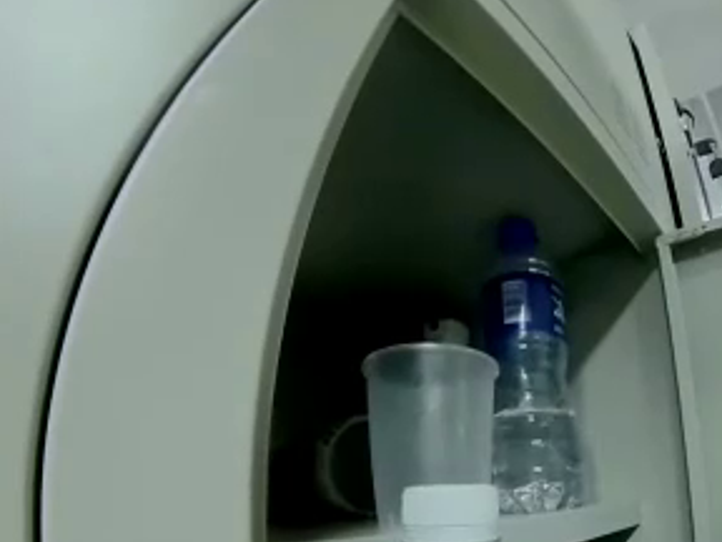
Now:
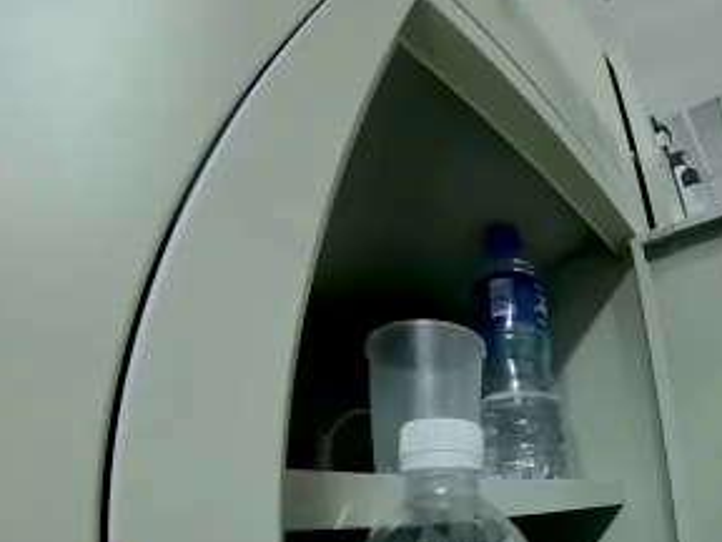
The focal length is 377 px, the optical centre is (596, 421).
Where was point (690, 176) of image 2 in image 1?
[719, 168]
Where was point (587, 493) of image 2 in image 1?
[603, 519]
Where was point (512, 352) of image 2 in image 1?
[526, 363]
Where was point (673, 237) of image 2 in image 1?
[703, 237]
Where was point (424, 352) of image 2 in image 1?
[431, 377]
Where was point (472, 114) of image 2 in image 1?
[485, 94]
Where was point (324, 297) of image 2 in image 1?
[323, 290]
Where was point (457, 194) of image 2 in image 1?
[466, 183]
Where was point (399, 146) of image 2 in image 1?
[402, 130]
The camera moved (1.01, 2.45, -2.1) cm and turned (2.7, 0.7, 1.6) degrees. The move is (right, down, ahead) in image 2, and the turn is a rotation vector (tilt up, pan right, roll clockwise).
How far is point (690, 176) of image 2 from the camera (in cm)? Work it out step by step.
Same point in image 1: (719, 168)
Lens distortion: too large to triangulate
Depth: about 39.5 cm
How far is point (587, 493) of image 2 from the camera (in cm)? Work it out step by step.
Same point in image 1: (603, 519)
Lens distortion: small
Without the rotation = (603, 519) rotated by (-2.7, -0.7, -1.6) degrees = (601, 538)
Shift in y = 538 - 493 = 45 px
Pixels from centre = 538 - 421 = 117 px
Depth = (focal length * move down - pixels from centre * move ahead) / shift = (377 * 2.45 - 117 * (-2.1)) / 45 = (923.65 - (-245.7)) / 45 = 1169.35 / 45 = 26.0 cm
